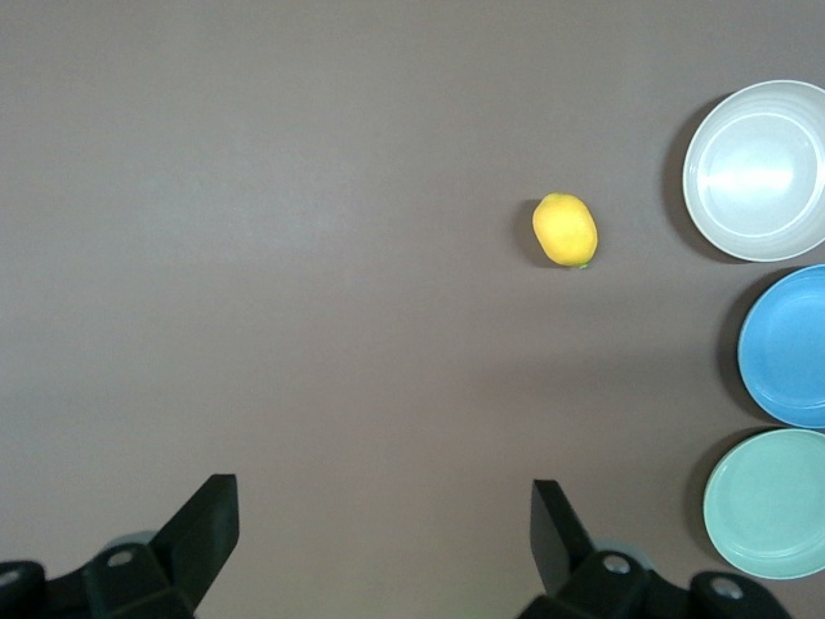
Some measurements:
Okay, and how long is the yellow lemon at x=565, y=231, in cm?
9.1 cm.
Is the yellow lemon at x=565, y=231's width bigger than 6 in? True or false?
False.
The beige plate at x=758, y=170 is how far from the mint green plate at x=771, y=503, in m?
0.412 m.
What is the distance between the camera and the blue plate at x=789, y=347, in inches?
23.6 in.
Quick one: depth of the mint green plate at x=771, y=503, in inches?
24.6 in.
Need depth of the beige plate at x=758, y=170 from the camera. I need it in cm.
57.2 cm.
